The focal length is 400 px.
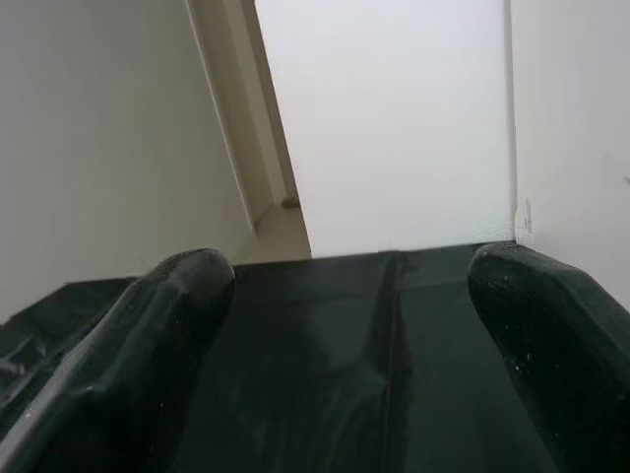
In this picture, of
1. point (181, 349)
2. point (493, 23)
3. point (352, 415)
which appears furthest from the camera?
point (493, 23)

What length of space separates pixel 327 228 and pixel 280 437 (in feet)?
0.995

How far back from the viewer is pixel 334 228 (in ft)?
1.788

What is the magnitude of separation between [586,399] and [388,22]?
451 mm

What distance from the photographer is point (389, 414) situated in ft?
0.958

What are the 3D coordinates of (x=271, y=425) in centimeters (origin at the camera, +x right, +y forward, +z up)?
(-3.7, 30.3, -14.4)

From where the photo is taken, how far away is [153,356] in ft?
0.203

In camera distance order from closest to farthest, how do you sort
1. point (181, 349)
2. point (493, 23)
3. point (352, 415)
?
point (181, 349), point (352, 415), point (493, 23)

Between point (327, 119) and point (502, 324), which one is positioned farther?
point (327, 119)

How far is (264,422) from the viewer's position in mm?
307

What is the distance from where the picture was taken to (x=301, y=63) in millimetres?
463

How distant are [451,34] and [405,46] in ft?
0.161

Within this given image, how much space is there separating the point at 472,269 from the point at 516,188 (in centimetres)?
43.7

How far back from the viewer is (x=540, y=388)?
7.2 centimetres

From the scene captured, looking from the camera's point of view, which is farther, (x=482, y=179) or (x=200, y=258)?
(x=482, y=179)

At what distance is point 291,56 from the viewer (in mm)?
466

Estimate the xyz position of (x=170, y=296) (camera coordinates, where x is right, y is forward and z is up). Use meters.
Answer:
(-0.026, 0.069, -0.010)

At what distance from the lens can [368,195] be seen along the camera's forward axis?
1.694 ft

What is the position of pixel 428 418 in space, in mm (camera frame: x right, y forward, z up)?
(77, 281, -128)

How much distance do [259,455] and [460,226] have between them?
362 mm

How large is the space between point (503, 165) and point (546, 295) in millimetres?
449

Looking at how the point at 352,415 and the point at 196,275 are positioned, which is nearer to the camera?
the point at 196,275

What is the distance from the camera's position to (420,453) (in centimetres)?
25.7
